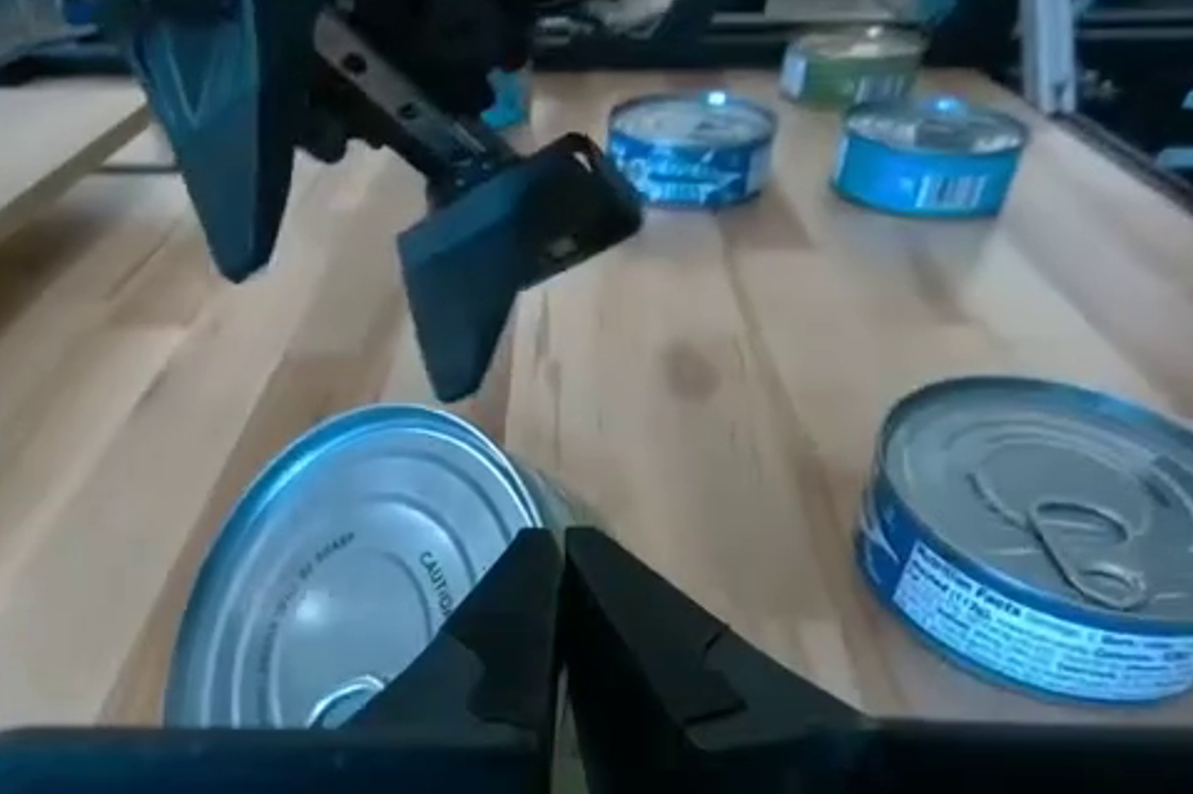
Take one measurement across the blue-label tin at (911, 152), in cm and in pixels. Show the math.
Real size: about 7.8 cm
Edges: (842, 138), (1013, 173)
Size in the image = sqrt((1013 - 842)^2 + (173 - 138)^2) = 175 px
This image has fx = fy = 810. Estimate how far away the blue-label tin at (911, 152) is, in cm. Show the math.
Distance from the camera = focal length * real size / size in the image = 810 * 7.8 / 175 = 36.1 cm
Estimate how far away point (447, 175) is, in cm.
23.6
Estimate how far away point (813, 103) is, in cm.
52.5
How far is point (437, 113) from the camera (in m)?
0.22
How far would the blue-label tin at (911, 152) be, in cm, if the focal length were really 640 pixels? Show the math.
Distance from the camera = focal length * real size / size in the image = 640 * 7.8 / 175 = 28.5 cm
